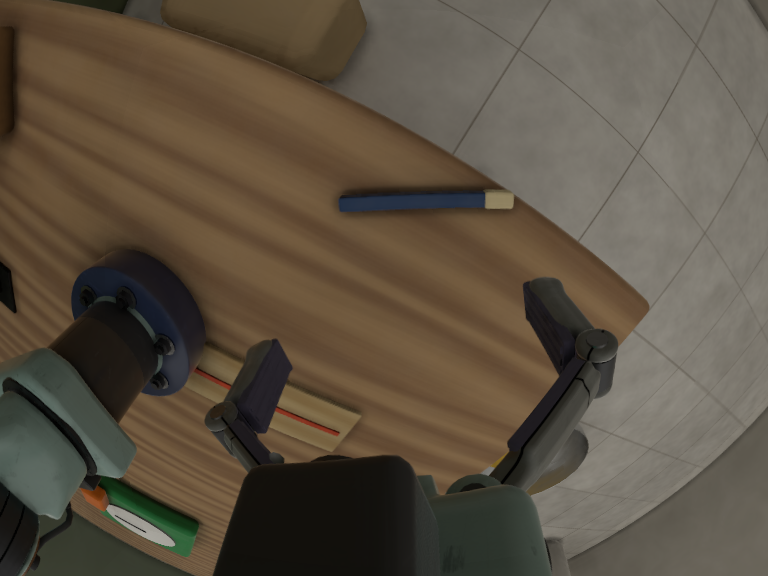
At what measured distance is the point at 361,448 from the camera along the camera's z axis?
0.43 meters

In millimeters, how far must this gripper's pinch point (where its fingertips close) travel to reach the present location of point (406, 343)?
223

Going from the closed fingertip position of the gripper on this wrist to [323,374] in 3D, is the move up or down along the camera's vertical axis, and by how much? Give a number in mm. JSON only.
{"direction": "down", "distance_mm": 79}

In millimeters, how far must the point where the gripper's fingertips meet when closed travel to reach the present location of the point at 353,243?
182

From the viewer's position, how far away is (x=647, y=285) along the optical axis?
1.09 metres

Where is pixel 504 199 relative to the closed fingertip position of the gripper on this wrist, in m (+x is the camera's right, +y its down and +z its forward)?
(0.089, -0.084, 0.134)

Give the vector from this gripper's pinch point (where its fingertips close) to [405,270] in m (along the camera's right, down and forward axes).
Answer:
(0.013, -0.030, 0.181)

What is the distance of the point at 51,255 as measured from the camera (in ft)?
1.03

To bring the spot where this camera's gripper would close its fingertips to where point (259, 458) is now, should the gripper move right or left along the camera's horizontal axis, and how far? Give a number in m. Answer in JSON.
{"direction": "left", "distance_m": 0.037}

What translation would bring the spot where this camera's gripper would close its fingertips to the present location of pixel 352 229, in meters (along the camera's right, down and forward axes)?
(-0.032, -0.063, 0.165)

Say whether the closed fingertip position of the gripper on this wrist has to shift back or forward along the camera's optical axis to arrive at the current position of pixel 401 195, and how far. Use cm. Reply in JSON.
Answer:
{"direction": "forward", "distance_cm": 13.8}

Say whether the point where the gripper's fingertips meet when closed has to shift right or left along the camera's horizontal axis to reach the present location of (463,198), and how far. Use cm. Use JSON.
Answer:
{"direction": "right", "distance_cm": 5.6}

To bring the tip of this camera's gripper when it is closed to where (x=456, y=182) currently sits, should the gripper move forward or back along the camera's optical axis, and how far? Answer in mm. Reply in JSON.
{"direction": "forward", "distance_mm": 143}

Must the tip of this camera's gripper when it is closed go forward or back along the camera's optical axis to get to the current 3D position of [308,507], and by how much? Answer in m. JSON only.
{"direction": "back", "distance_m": 0.095}

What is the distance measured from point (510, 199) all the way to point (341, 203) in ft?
0.44

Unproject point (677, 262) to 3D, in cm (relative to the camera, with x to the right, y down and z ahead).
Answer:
(112.7, -9.8, 103.8)

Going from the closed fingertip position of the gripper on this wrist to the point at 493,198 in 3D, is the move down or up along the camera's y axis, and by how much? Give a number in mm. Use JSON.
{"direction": "up", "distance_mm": 84}

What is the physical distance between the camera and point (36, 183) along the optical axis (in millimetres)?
268
